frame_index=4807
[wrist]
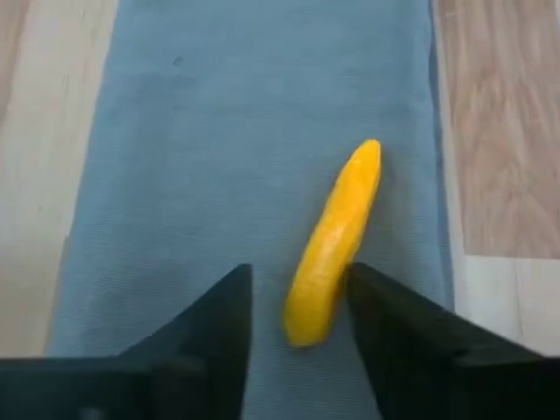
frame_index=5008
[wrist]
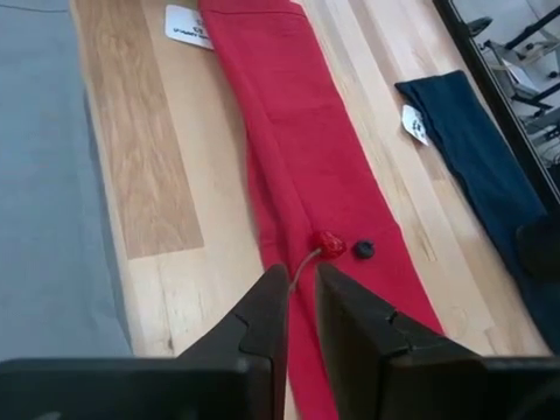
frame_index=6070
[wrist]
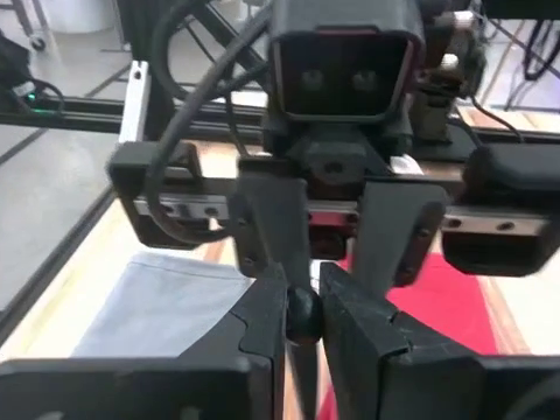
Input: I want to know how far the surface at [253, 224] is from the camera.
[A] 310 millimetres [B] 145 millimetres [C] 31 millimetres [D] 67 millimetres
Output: B
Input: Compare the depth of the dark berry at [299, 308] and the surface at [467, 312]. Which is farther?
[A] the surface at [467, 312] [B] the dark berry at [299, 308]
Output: A
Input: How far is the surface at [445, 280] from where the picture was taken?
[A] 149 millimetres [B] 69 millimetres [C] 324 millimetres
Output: C
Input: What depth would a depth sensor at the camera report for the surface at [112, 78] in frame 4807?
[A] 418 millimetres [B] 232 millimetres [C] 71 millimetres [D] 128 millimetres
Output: D
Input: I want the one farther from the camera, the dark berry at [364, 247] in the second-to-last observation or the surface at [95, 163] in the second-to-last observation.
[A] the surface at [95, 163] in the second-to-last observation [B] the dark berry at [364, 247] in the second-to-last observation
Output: B
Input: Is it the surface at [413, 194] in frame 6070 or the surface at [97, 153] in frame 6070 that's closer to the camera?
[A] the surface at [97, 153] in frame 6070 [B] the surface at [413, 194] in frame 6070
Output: B
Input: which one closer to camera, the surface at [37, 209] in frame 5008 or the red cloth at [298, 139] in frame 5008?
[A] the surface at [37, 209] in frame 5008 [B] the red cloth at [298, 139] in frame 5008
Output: A
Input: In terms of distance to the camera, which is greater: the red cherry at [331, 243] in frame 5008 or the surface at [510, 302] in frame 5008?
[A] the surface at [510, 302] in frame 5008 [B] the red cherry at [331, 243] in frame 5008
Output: A
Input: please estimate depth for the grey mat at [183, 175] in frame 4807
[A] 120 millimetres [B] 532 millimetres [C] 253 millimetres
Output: A
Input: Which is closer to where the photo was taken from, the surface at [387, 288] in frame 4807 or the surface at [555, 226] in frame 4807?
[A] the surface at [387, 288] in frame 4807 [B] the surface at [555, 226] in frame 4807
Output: A
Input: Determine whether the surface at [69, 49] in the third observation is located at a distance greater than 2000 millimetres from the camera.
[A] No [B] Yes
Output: B
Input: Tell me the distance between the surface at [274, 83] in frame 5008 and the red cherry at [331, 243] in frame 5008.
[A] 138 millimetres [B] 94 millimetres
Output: A
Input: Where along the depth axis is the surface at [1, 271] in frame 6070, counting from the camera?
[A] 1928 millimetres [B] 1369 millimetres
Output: B
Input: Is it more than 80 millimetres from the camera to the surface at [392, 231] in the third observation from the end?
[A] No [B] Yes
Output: B
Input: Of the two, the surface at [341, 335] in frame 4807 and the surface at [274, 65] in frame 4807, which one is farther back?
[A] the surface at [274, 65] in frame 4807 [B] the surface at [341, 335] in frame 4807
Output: A
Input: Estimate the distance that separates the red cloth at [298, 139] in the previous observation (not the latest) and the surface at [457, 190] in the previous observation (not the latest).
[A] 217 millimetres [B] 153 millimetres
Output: A
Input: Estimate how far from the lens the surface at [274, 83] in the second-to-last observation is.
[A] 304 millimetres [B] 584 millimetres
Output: A
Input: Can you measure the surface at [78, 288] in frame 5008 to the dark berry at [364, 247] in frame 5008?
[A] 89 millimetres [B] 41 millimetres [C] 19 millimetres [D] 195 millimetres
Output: D
